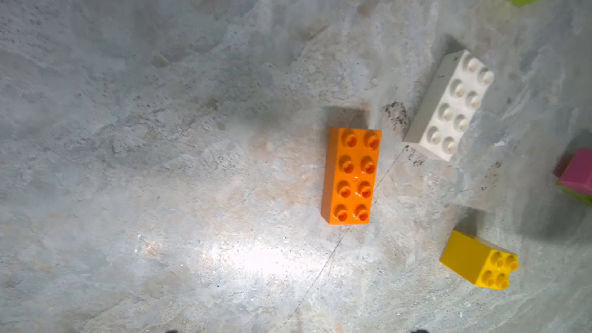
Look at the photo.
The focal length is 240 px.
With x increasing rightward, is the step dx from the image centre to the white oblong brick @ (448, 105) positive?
Yes
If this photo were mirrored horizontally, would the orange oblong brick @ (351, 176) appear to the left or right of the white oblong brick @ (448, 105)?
Right
